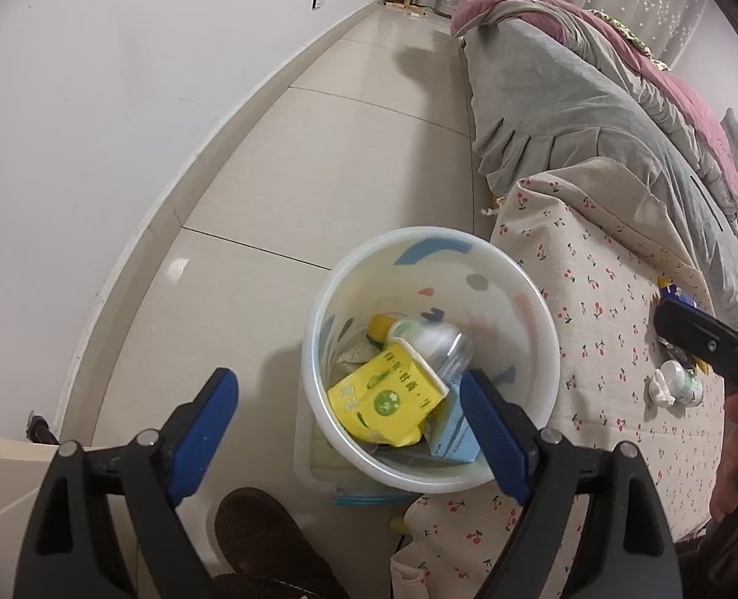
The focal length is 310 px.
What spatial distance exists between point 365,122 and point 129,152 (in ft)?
2.00

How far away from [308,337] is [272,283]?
352 mm

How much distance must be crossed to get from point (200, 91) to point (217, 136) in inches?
4.75

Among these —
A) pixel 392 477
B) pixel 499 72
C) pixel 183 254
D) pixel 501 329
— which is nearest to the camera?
pixel 392 477

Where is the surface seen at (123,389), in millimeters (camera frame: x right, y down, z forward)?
(-396, 151, 376)

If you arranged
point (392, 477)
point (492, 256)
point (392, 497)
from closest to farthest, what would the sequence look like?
point (392, 477), point (492, 256), point (392, 497)

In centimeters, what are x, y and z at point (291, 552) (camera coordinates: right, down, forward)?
(-8.9, 31.2, 28.1)

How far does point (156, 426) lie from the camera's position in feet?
1.22

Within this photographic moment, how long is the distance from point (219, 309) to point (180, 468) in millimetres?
457

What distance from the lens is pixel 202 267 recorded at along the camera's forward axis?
49.1cm

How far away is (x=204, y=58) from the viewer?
362mm

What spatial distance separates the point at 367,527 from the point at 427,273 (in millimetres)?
391

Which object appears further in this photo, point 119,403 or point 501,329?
point 119,403

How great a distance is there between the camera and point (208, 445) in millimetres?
77

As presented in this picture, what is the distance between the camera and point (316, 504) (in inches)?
15.19

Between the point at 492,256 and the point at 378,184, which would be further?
the point at 378,184

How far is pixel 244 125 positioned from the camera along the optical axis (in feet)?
2.00

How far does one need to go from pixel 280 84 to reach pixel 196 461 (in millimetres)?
926

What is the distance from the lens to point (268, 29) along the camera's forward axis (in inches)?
19.67

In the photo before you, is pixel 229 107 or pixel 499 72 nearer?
pixel 229 107

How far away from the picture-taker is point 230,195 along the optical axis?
0.56 meters

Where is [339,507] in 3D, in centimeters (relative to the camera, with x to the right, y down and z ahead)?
(-3.8, 31.3, 39.0)

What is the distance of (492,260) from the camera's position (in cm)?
22.9
